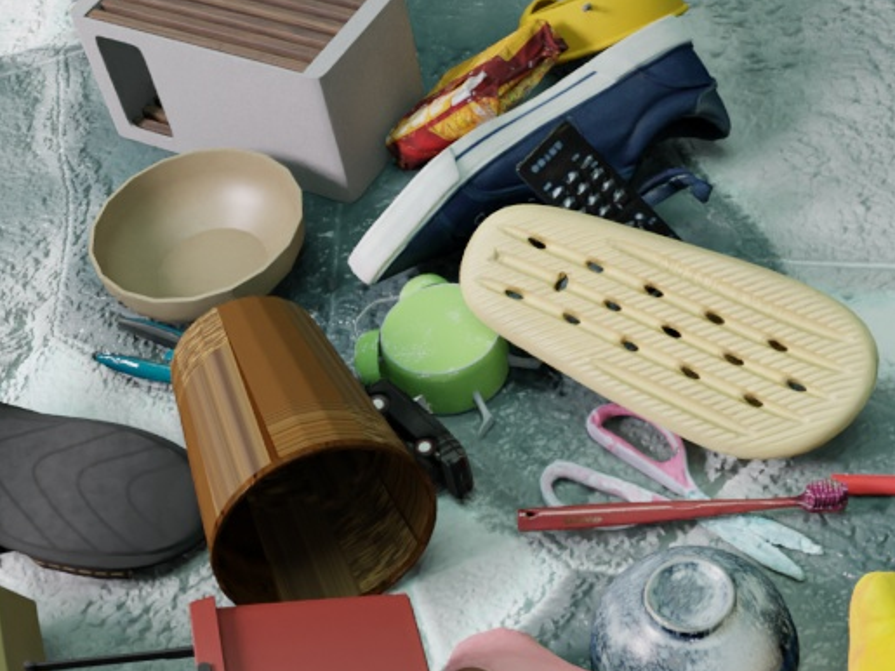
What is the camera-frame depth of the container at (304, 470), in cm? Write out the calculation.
Edges: (285, 298), (285, 602)
Actual span parallel to the image plane ≈ 18.1 cm
Span in the image = 602 - 298 = 304 px
Focal length ≈ 1590 px
Distance from the camera = focal length * actual span / span in the image = 1590 * 18.1 / 304 = 94.7 cm
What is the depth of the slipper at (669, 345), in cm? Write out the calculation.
Edges: (468, 240), (863, 408)
Actual span parallel to the image plane ≈ 26.3 cm
Span in the image = sqrt((863 - 468)^2 + (408 - 240)^2) = 429 px
Distance from the camera = focal length * actual span / span in the image = 1590 * 26.3 / 429 = 97.5 cm
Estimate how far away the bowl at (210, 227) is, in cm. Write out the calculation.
Edges: (89, 233), (305, 233)
Actual span parallel to the image plane ≈ 15.1 cm
Span in the image = 305 - 89 = 216 px
Distance from the camera = focal length * actual span / span in the image = 1590 * 15.1 / 216 = 111.2 cm
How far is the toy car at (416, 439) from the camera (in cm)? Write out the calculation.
Edges: (381, 380), (471, 496)
Actual span parallel to the image plane ≈ 9.0 cm
Span in the image = sqrt((471 - 381)^2 + (496 - 380)^2) = 147 px
Distance from the camera = focal length * actual span / span in the image = 1590 * 9.0 / 147 = 97.3 cm
